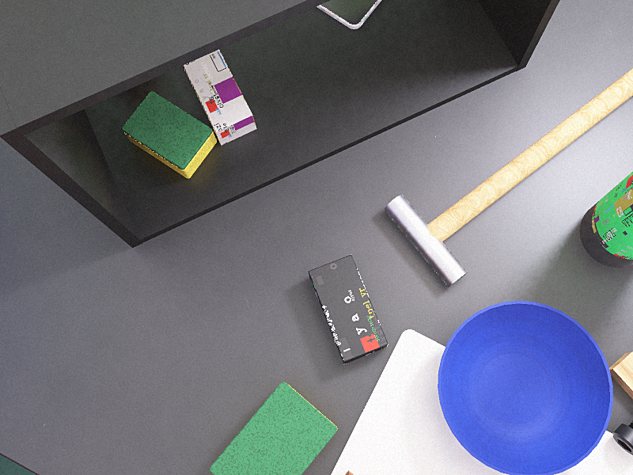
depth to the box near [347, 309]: 739 mm.
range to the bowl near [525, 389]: 736 mm.
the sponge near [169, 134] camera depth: 777 mm.
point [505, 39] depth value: 823 mm.
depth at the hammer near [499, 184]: 773 mm.
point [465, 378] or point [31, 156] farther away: Point [465, 378].
